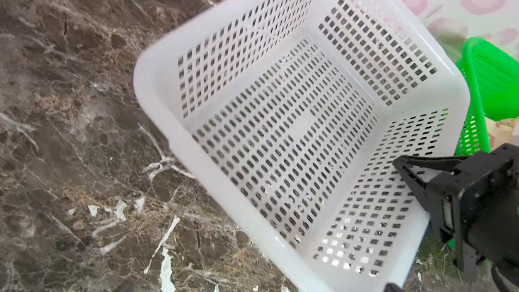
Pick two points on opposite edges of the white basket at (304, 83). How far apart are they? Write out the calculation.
Physical size ≈ 27.4 cm
Opposite edges: (222, 2), (424, 232)
Apparent size = √((424 − 222)² + (232 − 2)²) = 306 px
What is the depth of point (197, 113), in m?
0.29
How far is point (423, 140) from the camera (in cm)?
32.3
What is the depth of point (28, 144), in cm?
23.1
